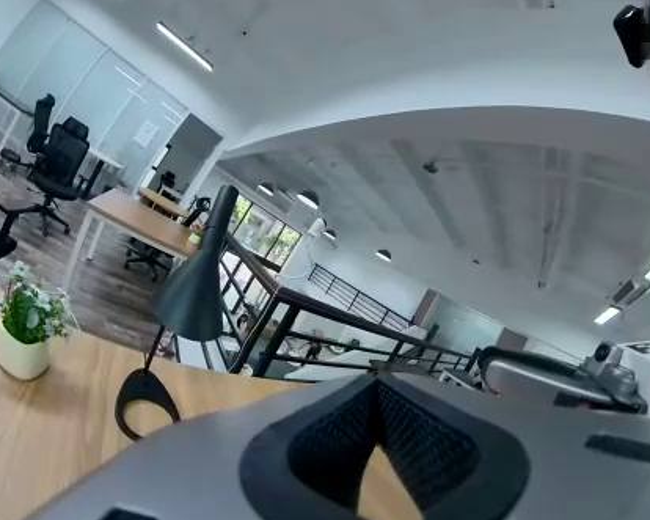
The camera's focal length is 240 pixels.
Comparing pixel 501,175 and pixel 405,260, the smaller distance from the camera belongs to pixel 501,175.
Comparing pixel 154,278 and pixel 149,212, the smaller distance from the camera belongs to pixel 149,212.
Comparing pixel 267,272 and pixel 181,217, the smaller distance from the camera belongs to pixel 267,272.
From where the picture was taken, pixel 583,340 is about 3.3 m away.
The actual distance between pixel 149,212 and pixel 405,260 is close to 5.8 m.
